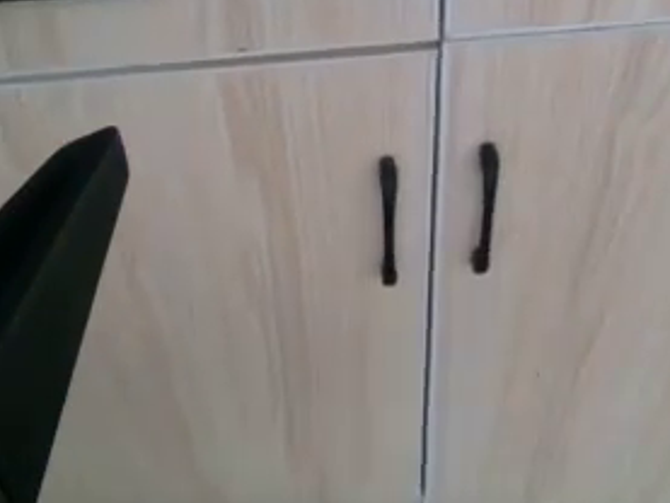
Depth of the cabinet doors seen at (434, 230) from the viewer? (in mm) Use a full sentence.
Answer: Measured from the camera, the cabinet doors seen at (434, 230) is 621 millimeters away.
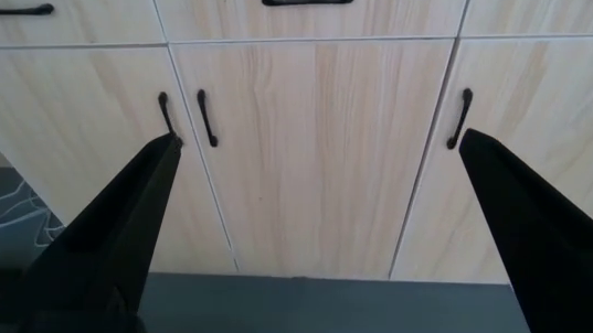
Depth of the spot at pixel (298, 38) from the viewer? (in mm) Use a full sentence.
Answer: Measured from the camera, the spot at pixel (298, 38) is 554 millimeters away.
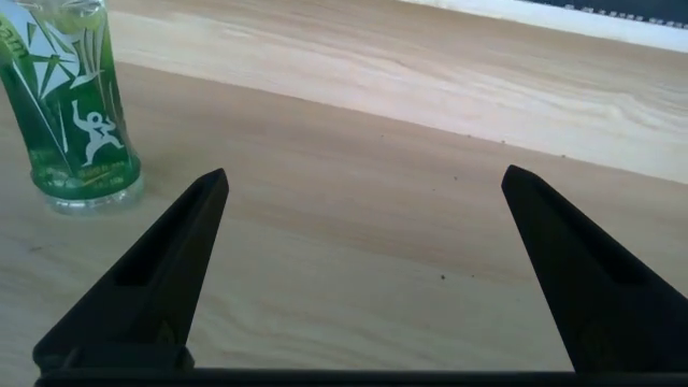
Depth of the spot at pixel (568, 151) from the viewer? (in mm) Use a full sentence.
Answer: Measured from the camera, the spot at pixel (568, 151) is 483 millimeters away.
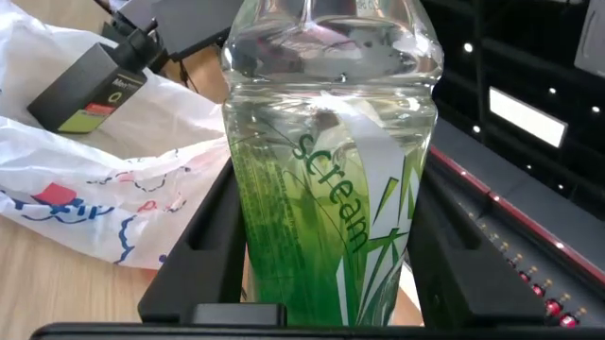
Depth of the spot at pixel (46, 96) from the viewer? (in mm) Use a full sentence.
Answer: Measured from the camera, the spot at pixel (46, 96) is 300 millimeters away.
